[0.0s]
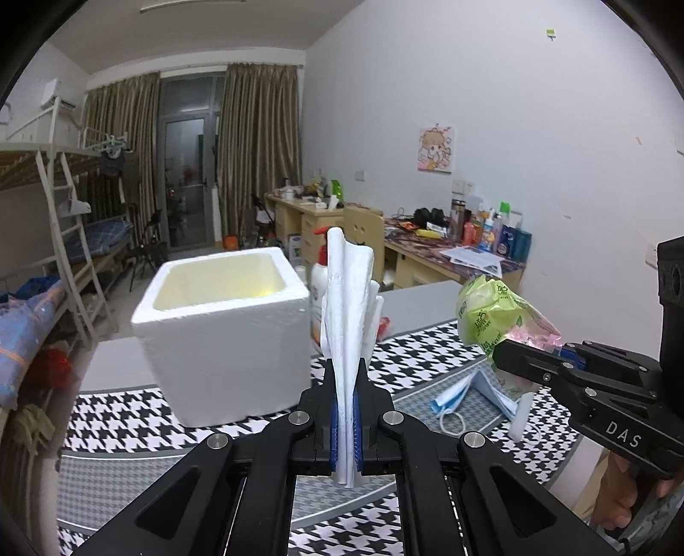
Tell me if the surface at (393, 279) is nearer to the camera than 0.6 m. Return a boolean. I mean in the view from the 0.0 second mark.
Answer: False
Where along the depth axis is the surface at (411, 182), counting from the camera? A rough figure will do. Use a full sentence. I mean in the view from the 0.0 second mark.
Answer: The surface at (411, 182) lies at roughly 1.7 m from the camera.
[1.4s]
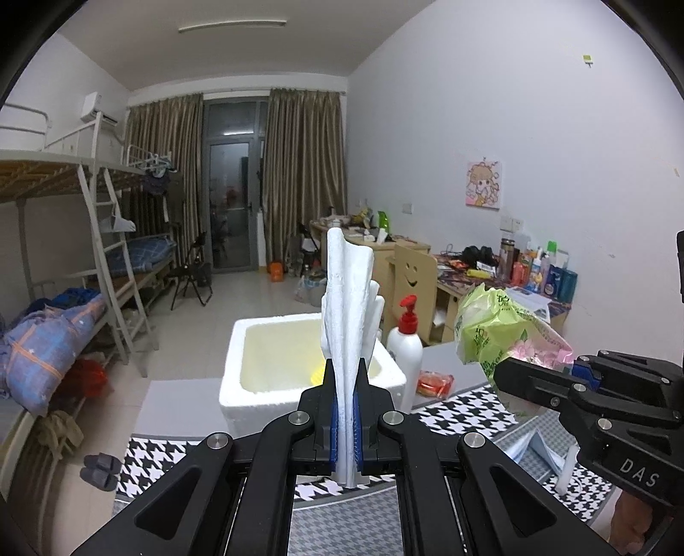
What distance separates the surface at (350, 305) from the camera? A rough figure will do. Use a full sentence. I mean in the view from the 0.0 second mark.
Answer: Looking through the camera, the surface at (350, 305) is about 0.1 m away.
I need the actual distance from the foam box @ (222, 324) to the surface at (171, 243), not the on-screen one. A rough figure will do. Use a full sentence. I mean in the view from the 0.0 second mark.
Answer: Going straight from the foam box @ (222, 324) to the surface at (171, 243) covers 3.9 m.
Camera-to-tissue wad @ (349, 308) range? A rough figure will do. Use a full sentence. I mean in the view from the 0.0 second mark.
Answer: From the lens, the tissue wad @ (349, 308) is about 0.1 m away.
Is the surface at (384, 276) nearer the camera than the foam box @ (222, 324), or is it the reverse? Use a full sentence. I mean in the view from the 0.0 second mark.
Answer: For the surface at (384, 276) versus the foam box @ (222, 324), closer to the camera is the foam box @ (222, 324).
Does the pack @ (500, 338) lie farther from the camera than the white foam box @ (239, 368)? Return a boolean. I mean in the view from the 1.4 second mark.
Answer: False
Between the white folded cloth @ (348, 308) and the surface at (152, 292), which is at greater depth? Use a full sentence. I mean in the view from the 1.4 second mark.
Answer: Checking the white folded cloth @ (348, 308) against the surface at (152, 292), the farther from the camera turns out to be the surface at (152, 292).
